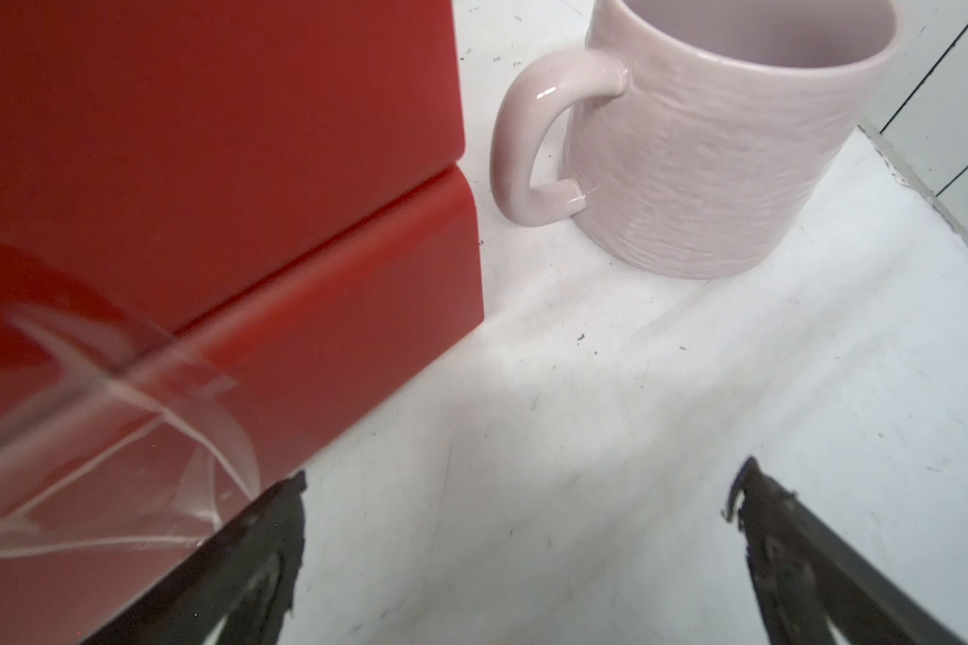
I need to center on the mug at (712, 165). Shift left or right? right
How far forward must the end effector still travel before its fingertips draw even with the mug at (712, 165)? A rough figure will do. about 9 cm
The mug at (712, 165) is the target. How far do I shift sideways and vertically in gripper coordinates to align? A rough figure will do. right 6 cm / up 5 cm
